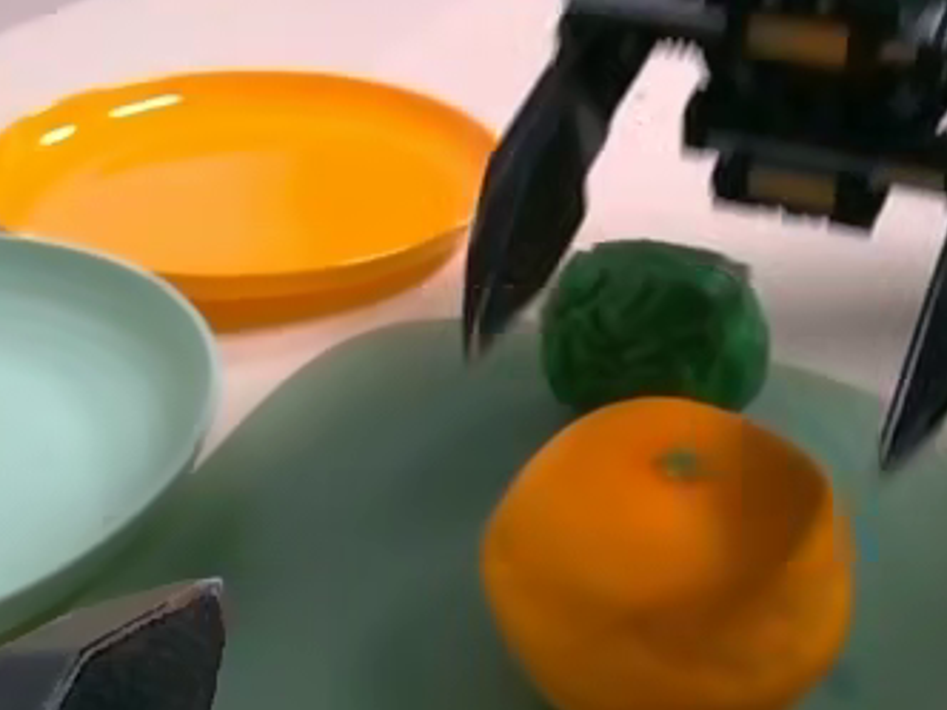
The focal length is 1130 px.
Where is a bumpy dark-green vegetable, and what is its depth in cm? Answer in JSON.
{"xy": [651, 326], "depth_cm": 29.7}
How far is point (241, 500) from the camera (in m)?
0.297
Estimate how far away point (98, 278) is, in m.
0.357
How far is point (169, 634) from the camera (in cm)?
8.8
